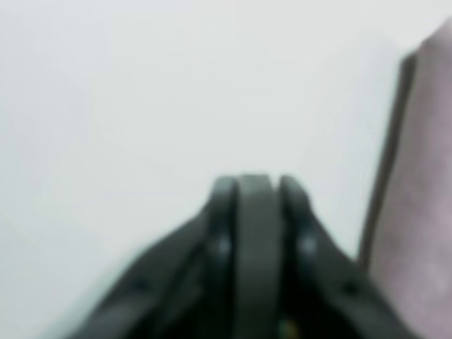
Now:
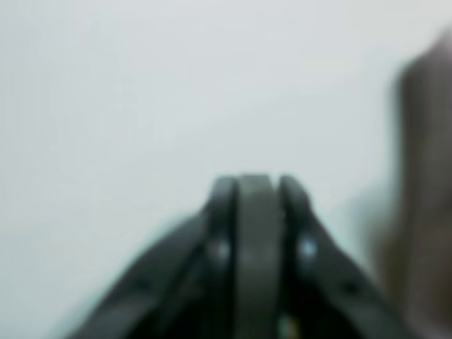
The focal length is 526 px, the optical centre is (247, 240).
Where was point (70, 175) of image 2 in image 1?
out of view
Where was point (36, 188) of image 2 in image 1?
out of view
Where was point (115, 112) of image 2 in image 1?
out of view
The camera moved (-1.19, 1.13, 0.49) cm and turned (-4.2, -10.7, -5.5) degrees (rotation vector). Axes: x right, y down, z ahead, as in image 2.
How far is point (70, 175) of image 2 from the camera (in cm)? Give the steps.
In image 1: out of view, so can't triangulate
Depth: about 12.2 cm
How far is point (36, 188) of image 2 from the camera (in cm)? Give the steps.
In image 1: out of view, so can't triangulate
Depth: about 12.0 cm
